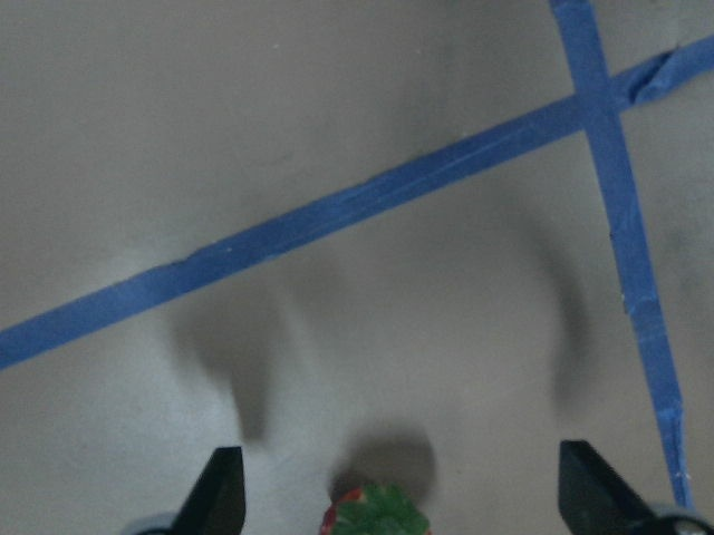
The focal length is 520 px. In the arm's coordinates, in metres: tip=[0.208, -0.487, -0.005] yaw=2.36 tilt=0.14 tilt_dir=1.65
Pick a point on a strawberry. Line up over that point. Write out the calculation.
Strawberry: at (375, 509)
Spot straight below the gripper: (397, 455)
Gap right in the image ≈ -0.009 m
Gap up in the image ≈ -0.010 m
Image right, in the arm's axes = (cos(yaw), sin(yaw)) = (cos(2.36), sin(2.36)) = (-0.710, 0.704)
Image up, in the arm's axes = (-sin(yaw), cos(yaw)) = (-0.704, -0.710)
Move = gap right × image right + gap up × image up = -0.009 × (-0.710, 0.704) + (-0.010) × (-0.704, -0.710) = (0.013, 0.001) m
Target = tip + move = (0.208, -0.487) + (0.013, 0.001) = (0.221, -0.486) m
Length of the move = √(0.013² + 0.001²) = 0.013 m
Already lined up (within 0.02 m)? 0.013 < 0.02, so yes
